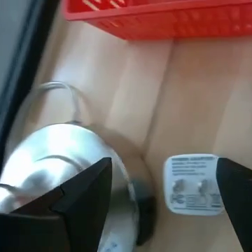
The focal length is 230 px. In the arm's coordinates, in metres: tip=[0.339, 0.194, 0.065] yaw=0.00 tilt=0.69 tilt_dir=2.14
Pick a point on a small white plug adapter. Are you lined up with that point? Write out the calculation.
Small white plug adapter: at (193, 183)
Going straight down, the gripper lands at: (178, 169)
Offset right in the picture ≈ 0.008 m
Offset up in the picture ≈ -0.008 m
Picture right, in the arm's axes = (cos(yaw), sin(yaw)) = (cos(0.00), sin(0.00)) = (1.000, 0.000)
Picture up, in the arm's axes = (-sin(yaw), cos(yaw)) = (0.000, 1.000)
Move = offset right × picture right + offset up × picture up = 0.008 × (1.000, 0.000) + (-0.008) × (0.000, 1.000) = (0.008, -0.008) m
Target = tip + move = (0.339, 0.194) + (0.008, -0.008) = (0.347, 0.186) m
Length of the move = √(0.008² + (-0.008)²) = 0.011 m
Lined up (within 0.02 m)? 0.011 < 0.02, so yes
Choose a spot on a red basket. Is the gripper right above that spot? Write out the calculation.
Red basket: at (192, 18)
Going straight down, the gripper lands at: (178, 169)
Offset right in the picture ≈ 0.014 m
Offset up in the picture ≈ 0.089 m
Picture right, in the arm's axes = (cos(yaw), sin(yaw)) = (cos(0.00), sin(0.00)) = (1.000, 0.000)
Picture up, in the arm's axes = (-sin(yaw), cos(yaw)) = (0.000, 1.000)
Move = offset right × picture right + offset up × picture up = 0.014 × (1.000, 0.000) + 0.089 × (0.000, 1.000) = (0.014, 0.089) m
Target = tip + move = (0.339, 0.194) + (0.014, 0.089) = (0.353, 0.283) m
Length of the move = √(0.014² + 0.089²) = 0.090 m
Lined up (within 0.02 m)? 0.090 ≥ 0.02, so no
